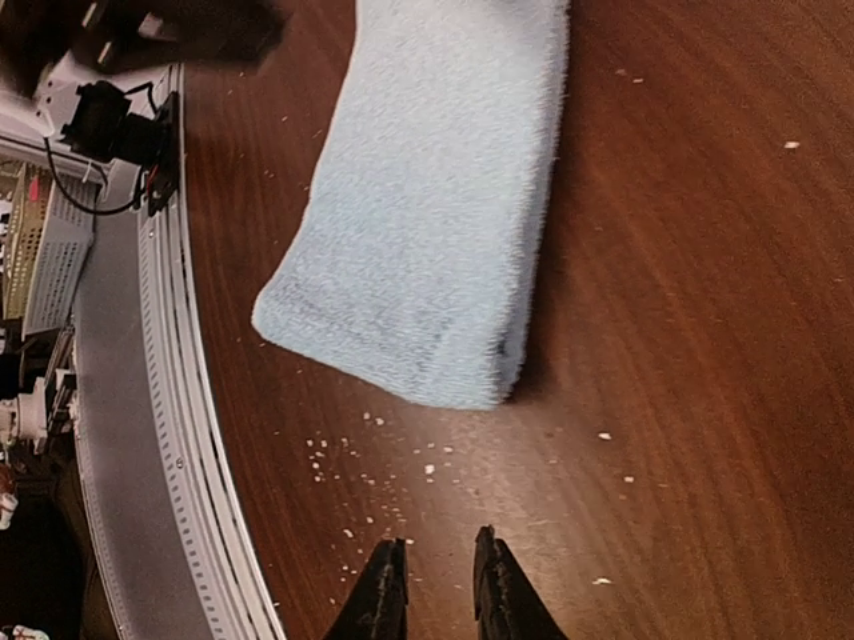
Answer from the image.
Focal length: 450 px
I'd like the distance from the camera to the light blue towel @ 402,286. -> 237 millimetres
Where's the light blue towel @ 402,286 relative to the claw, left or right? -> left
